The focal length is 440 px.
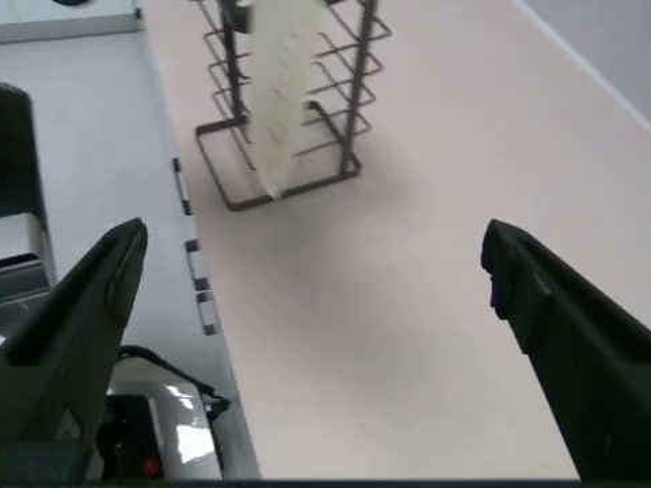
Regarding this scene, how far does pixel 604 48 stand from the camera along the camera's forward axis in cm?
60.8

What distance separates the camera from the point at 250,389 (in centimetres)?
36.9

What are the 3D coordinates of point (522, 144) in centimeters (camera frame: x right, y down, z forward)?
(22.1, -11.2, 51.6)

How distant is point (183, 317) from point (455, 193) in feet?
2.787

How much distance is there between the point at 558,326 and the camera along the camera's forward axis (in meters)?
0.093

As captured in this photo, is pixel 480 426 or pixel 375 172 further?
pixel 375 172

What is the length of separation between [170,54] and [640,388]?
0.611m

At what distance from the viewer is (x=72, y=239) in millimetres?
1201

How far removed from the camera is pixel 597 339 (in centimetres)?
8.3

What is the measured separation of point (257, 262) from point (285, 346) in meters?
0.087

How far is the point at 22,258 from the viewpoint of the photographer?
378 millimetres

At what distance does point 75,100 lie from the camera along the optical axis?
4.787ft

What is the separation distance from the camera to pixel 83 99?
57.67 inches

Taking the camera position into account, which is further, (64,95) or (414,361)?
(64,95)

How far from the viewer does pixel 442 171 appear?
1.607 ft

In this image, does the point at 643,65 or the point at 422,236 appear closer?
the point at 422,236

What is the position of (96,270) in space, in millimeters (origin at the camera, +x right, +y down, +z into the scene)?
(-49, 6, 91)

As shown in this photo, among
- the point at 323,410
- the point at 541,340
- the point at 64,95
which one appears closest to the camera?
the point at 541,340

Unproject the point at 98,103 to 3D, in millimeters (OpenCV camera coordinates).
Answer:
(-786, -487, 1460)

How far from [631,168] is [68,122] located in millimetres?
1535

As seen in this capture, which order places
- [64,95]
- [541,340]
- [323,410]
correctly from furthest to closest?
1. [64,95]
2. [323,410]
3. [541,340]

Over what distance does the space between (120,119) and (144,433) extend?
3.411 ft

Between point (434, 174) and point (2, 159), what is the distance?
0.455 meters
